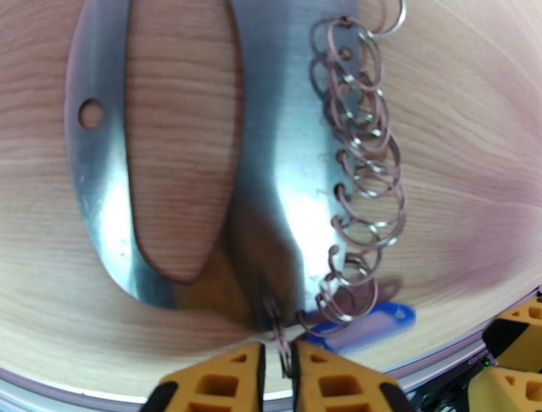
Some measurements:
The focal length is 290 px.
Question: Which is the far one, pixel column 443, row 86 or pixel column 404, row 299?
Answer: pixel column 404, row 299

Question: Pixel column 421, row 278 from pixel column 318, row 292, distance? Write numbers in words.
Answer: two inches

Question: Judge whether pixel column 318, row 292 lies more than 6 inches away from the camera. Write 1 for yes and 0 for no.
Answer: 0

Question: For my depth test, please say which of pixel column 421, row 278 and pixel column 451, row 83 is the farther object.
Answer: pixel column 421, row 278

